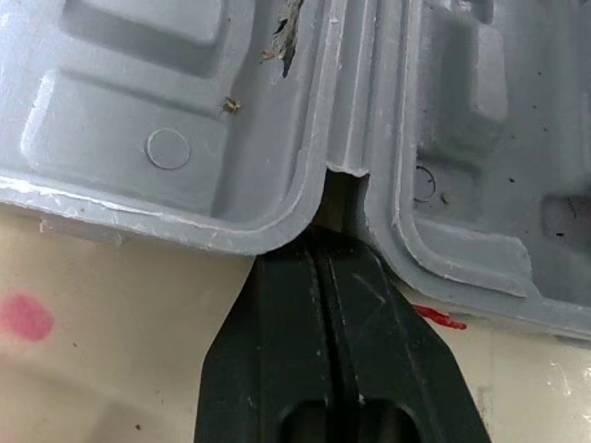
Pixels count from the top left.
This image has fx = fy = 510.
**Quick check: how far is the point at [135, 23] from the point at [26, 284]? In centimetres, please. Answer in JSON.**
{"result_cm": 5.4}

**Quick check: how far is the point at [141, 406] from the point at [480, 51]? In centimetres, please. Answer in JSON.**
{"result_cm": 10.0}

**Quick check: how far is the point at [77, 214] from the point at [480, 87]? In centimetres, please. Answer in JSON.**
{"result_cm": 8.4}

